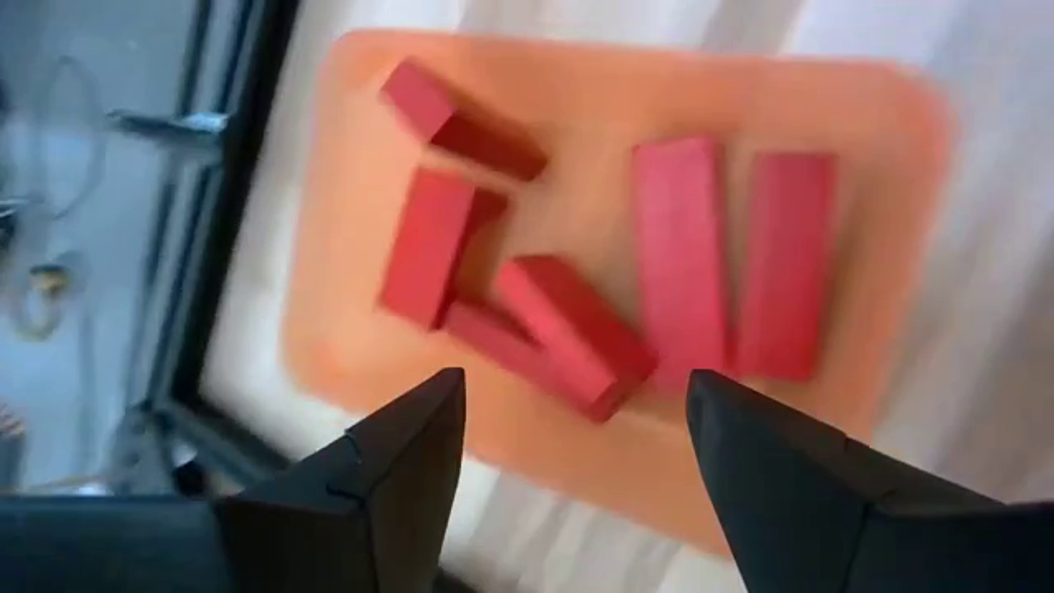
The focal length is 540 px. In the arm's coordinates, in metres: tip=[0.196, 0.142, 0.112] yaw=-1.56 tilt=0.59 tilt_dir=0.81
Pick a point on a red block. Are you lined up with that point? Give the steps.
Red block: pixel (448, 122)
Spot straight below the gripper: (670, 365)
Gap right in the image ≈ -0.049 m
Gap up in the image ≈ 0.075 m
Image right, in the arm's axes = (cos(yaw), sin(yaw)) = (cos(-1.56), sin(-1.56)) = (0.011, -1.000)
Image up, in the arm's axes = (-sin(yaw), cos(yaw)) = (1.000, 0.011)
Move = gap right · image right + gap up · image up = -0.049 · (0.011, -1.000) + 0.075 · (1.000, 0.011) = (0.074, 0.050) m
New position = tip + move = (0.196, 0.142) + (0.074, 0.050) = (0.270, 0.192) m
Distance to move = √(0.074² + 0.050²) = 0.089 m
Lined up (within 0.02 m)? 0.089 ≥ 0.02, so no
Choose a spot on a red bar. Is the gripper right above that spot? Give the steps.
Red bar: pixel (679, 205)
Spot straight below the gripper: (670, 365)
Gap right in the image ≈ 0.006 m
Gap up in the image ≈ 0.057 m
Image right, in the arm's axes = (cos(yaw), sin(yaw)) = (cos(-1.56), sin(-1.56)) = (0.011, -1.000)
Image up, in the arm's axes = (-sin(yaw), cos(yaw)) = (1.000, 0.011)
Move = gap right · image right + gap up · image up = 0.006 · (0.011, -1.000) + 0.057 · (1.000, 0.011) = (0.057, -0.005) m
New position = tip + move = (0.196, 0.142) + (0.057, -0.005) = (0.253, 0.137) m
Distance to move = √(0.057² + (-0.005)²) = 0.057 m
Lined up (within 0.02 m)? 0.057 ≥ 0.02, so no
